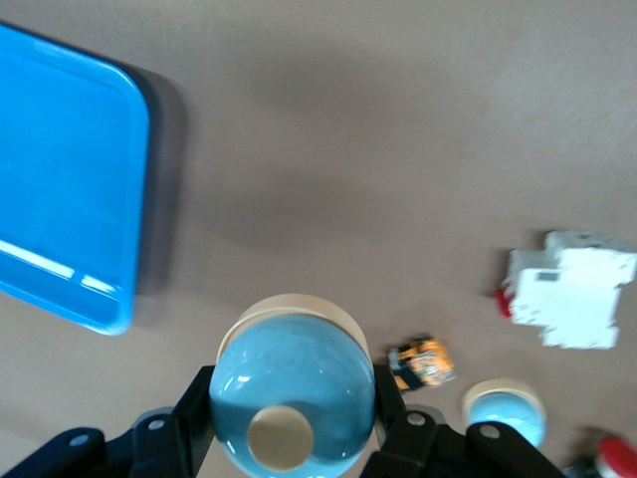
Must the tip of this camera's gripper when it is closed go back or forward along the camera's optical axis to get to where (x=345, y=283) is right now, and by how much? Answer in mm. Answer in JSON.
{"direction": "forward", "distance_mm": 176}

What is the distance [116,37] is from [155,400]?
1.288ft

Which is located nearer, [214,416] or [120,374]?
[214,416]

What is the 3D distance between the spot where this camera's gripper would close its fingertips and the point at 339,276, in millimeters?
179

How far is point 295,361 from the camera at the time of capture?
4.65 inches

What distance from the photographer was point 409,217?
304mm

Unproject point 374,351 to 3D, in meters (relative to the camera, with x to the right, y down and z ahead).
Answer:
(0.050, 0.103, 0.360)

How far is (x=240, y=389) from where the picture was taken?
0.388ft

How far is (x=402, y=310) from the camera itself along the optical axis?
337 mm

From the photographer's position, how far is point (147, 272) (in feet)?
1.280

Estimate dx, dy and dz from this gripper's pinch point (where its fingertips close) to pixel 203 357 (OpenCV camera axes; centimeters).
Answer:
(-11.7, 6.7, 25.3)

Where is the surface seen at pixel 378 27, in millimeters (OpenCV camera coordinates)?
(39, -145, 260)

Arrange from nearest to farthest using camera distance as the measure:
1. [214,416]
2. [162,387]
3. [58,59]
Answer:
1. [214,416]
2. [58,59]
3. [162,387]

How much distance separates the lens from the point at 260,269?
356 millimetres

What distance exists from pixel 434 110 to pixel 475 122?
3.0 centimetres

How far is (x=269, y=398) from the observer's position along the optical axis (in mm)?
115

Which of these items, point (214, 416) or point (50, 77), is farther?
point (50, 77)

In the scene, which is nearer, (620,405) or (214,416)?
(214,416)

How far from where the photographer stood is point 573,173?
0.264 metres

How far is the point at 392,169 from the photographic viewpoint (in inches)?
11.54

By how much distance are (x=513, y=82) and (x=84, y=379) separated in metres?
0.560

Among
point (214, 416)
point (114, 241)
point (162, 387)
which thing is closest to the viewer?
point (214, 416)

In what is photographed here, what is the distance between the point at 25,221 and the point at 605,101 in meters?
0.521

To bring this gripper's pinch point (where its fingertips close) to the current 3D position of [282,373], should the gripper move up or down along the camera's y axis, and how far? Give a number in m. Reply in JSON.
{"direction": "up", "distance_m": 0.019}

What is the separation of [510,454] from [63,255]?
0.448 m

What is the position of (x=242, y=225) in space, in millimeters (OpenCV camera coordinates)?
(-70, -13, 343)

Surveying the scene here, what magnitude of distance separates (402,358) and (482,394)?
0.078 meters
